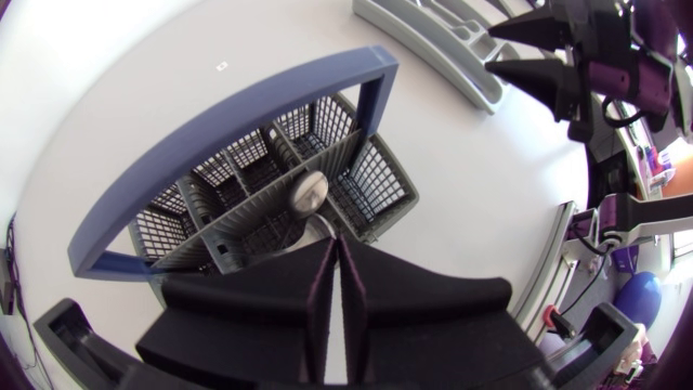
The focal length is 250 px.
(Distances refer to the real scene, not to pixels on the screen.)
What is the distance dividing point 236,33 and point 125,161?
304 mm

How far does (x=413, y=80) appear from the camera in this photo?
1.231ft

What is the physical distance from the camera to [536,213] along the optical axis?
324 millimetres

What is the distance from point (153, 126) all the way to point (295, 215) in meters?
0.302

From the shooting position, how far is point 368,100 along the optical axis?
6.03 inches

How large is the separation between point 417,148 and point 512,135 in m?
0.219

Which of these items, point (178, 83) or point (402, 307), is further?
point (178, 83)

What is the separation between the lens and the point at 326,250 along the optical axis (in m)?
0.082

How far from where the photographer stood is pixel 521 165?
350 mm

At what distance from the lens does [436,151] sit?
0.336 meters

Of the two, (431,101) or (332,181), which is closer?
(332,181)

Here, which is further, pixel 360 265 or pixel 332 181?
pixel 332 181

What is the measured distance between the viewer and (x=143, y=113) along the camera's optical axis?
0.311m

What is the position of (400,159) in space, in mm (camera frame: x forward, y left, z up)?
(325, -86, 23)

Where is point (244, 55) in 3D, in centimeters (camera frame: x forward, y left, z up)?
(36.0, 15.6, 20.5)

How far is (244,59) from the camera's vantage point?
0.358 meters

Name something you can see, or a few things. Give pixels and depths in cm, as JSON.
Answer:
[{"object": "organizer", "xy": [428, 33], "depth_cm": 40.0}]

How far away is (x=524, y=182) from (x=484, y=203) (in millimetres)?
115
